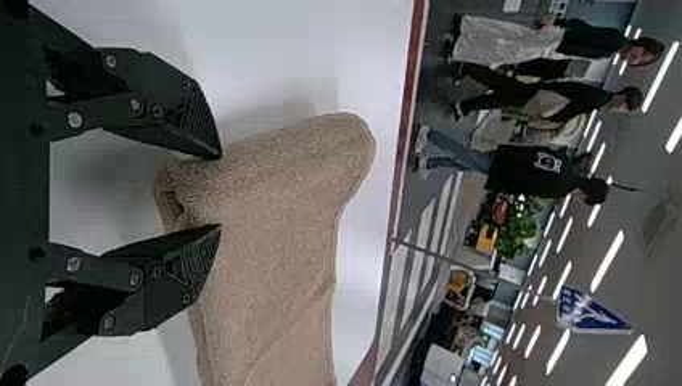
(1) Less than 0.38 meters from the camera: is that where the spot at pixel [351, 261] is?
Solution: no
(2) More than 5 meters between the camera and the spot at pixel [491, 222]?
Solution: yes
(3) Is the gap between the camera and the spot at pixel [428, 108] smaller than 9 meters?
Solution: yes
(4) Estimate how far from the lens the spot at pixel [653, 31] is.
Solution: 8.07 meters
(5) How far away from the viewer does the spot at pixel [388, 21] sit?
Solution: 0.38 meters
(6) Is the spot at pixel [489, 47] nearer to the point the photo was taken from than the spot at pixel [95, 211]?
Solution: no
